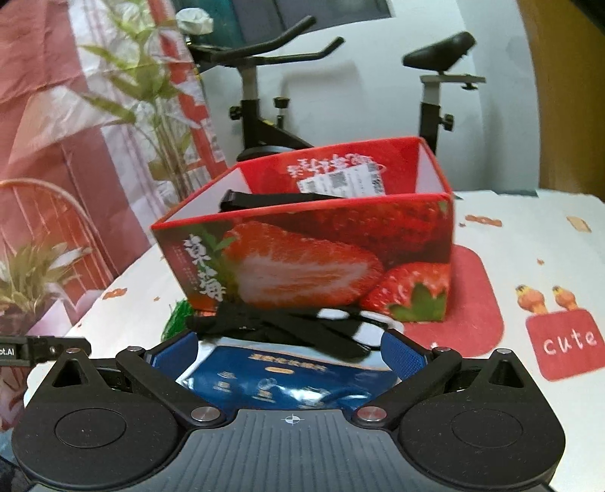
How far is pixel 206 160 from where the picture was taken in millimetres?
807

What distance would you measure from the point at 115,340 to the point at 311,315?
0.30 metres

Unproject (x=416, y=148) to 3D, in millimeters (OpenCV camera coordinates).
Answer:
(186, -170, 363)

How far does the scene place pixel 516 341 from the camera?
0.637ft

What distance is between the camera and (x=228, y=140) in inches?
48.51

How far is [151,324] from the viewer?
1.221ft

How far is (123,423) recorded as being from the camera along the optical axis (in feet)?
0.15

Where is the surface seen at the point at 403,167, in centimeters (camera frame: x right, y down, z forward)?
(17.1, -14.7, 38.5)

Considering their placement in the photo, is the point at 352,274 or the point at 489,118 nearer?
the point at 352,274

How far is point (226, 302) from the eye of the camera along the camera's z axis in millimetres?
336

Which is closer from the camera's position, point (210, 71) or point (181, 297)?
point (181, 297)

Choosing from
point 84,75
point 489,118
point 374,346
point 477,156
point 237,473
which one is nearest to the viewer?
point 237,473

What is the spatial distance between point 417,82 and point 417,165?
801 millimetres

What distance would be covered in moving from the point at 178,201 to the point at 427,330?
67.9 cm

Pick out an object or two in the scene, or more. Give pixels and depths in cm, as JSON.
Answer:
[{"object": "blue foil pouch", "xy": [287, 379], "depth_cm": 18.3}, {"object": "exercise bike", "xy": [251, 119], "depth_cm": 89.9}, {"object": "black strap-like cloth", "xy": [287, 329], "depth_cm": 25.6}, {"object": "red strawberry-print box", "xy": [314, 261], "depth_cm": 25.6}]

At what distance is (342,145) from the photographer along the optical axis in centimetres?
40.3

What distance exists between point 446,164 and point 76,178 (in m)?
1.25

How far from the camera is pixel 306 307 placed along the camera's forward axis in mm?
293
